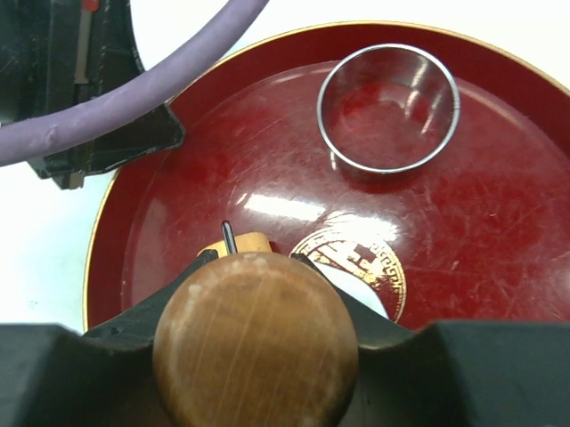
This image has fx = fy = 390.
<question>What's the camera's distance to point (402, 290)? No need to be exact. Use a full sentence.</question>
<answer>Point (402, 290) has a depth from the camera of 224 mm.</answer>
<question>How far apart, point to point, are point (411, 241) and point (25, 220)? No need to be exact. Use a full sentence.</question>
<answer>The 3D distance between point (411, 241) and point (25, 220) comes to 266 mm.</answer>
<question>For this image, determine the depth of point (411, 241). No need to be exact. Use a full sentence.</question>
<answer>The depth of point (411, 241) is 227 mm.</answer>
